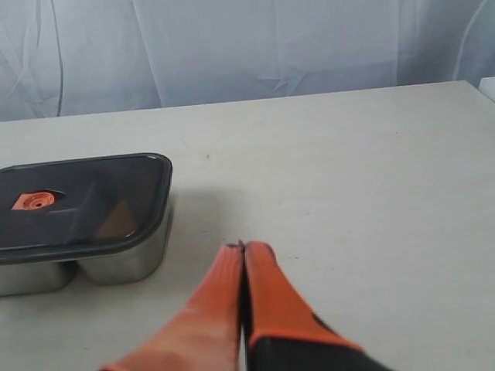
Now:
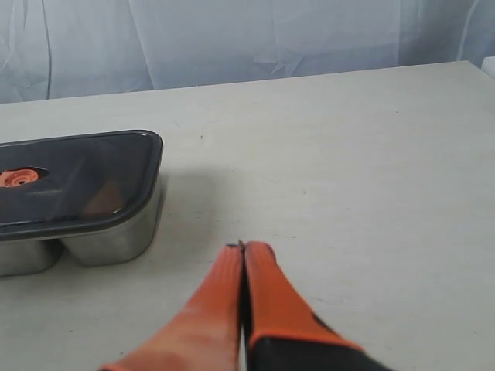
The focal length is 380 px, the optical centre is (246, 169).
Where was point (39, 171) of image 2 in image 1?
[55, 194]
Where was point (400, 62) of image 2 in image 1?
[398, 81]
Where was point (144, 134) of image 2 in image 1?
[154, 157]
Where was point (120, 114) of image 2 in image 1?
[129, 131]
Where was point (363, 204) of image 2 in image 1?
[363, 225]
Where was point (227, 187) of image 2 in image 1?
[233, 207]
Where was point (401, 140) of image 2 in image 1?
[400, 160]
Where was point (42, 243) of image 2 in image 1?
[58, 264]
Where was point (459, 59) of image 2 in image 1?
[455, 78]
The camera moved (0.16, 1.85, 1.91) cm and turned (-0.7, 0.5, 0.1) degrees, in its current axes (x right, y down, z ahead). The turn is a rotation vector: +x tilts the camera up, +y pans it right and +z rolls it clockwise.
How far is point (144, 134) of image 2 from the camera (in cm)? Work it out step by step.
Match in image 1: (154, 157)
Lens distortion: small
Corrected for the turn = (154, 157) rotated by (0.7, -0.5, -0.1) degrees = (150, 152)
Parallax in y = 152 − 134 = 18 px
Pixels from centre = 152 − 169 = -17 px
Depth = (focal length × move down − pixels from centre × move ahead) / parallax = (380 × 1.85 − (-17) × 1.91) / 18 = (703 − (-32.47)) / 18 = 735.47 / 18 = 40.9 cm
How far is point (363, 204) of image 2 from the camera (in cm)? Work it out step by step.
Match in image 1: (363, 225)
Lens distortion: small
Corrected for the turn = (363, 225) rotated by (0.7, -0.5, -0.1) degrees = (359, 220)
Parallax in y = 220 − 204 = 16 px
Pixels from centre = 220 − 169 = 51 px
Depth = (focal length × move down − pixels from centre × move ahead) / parallax = (380 × 1.85 − 51 × 1.91) / 16 = (703 − 97.41) / 16 = 605.59 / 16 = 37.8 cm
